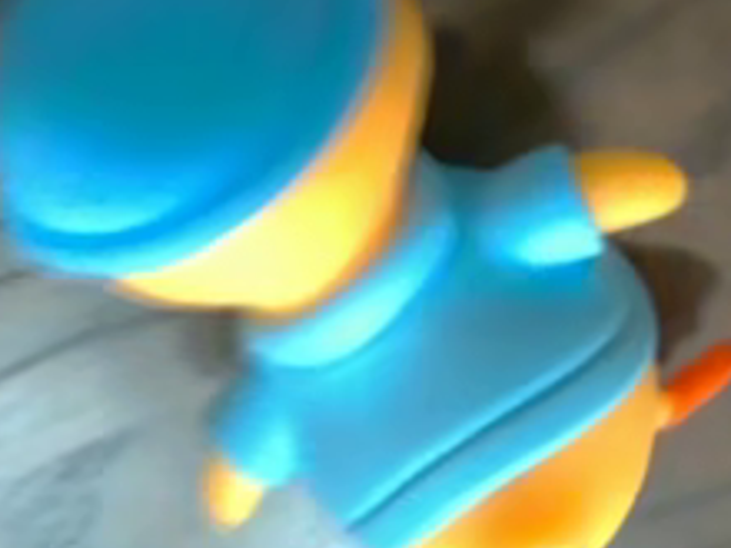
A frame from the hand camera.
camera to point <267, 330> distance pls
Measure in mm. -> 138 millimeters
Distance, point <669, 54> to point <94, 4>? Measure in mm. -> 91 millimeters
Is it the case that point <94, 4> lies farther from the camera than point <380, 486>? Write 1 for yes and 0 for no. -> 0
